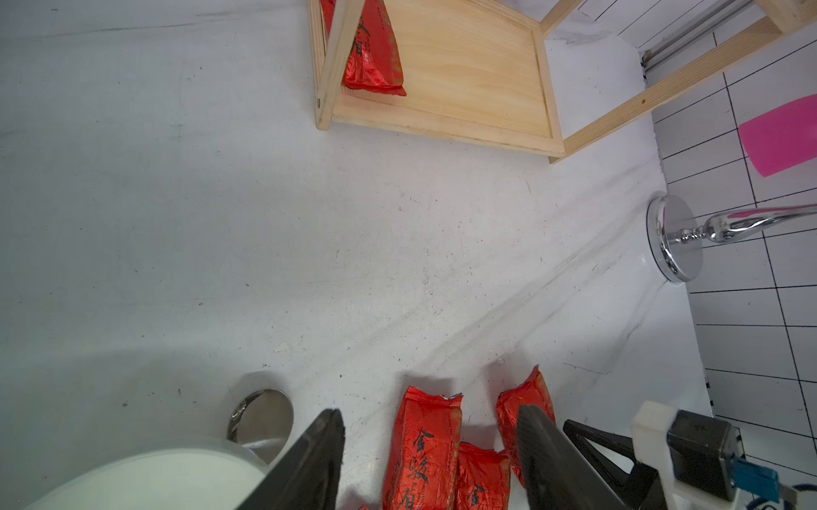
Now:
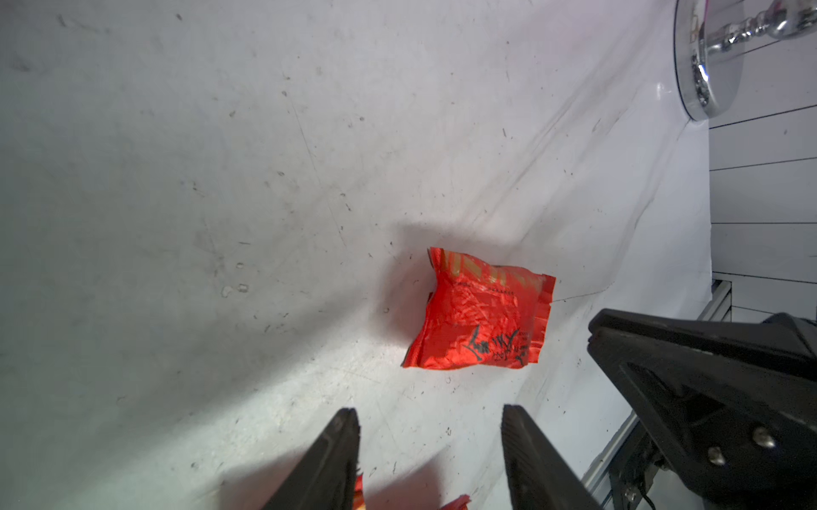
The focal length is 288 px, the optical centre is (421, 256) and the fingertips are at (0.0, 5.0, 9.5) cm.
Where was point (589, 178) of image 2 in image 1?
[590, 295]
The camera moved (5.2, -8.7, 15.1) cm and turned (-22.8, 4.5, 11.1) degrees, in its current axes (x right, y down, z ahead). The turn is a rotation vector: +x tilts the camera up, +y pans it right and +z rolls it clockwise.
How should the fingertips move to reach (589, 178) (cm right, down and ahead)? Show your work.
Same point in image 1: (590, 295)
Lens distortion: small, but non-square pixels can throw off triangulation
Depth ≈ 22.8 cm
Right of the camera ≈ 13.3 cm
Down from the camera ≈ -5.8 cm
From the fingertips = (right, down, depth) - fingertips = (13.3, -5.8, 22.8) - (0.0, 5.0, 9.5) = (13.3, -10.8, 13.3) cm
Would the fingertips close on that exact spot? no
